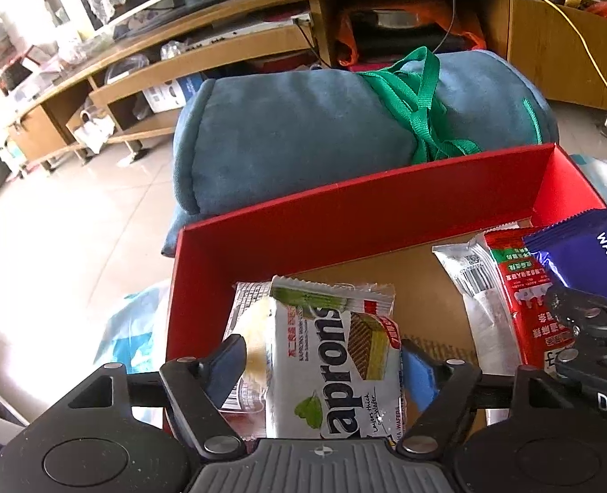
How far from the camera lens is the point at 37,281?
83.2 cm

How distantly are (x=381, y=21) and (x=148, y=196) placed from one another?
74.5 centimetres

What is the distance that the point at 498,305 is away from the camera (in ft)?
0.558

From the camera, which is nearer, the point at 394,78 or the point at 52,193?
the point at 394,78

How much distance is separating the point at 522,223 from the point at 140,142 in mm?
1150

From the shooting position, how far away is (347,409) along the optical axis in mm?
113

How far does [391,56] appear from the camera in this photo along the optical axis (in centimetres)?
64.0

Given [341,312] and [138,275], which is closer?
[341,312]

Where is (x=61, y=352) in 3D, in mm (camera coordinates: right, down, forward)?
(-584, 239, 623)

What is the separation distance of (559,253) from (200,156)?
23.1cm

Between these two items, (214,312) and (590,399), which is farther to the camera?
(214,312)

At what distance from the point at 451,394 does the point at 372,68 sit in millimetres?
716

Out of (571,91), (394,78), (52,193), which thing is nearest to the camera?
(394,78)

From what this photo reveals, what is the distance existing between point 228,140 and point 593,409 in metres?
0.253

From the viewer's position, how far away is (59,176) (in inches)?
48.49

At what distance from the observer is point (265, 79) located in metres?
0.301

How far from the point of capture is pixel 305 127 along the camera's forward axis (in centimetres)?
24.4

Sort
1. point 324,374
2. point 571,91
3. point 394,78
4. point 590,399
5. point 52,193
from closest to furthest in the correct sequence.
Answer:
point 590,399 → point 324,374 → point 394,78 → point 571,91 → point 52,193

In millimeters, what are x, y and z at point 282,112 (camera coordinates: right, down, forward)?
(-18, -106, 252)

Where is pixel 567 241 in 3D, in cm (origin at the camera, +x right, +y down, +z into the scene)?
(12.2, -0.5, 12.1)

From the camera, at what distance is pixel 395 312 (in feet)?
0.705

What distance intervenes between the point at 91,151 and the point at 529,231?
59.45 inches

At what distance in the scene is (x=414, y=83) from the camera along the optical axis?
0.295 m
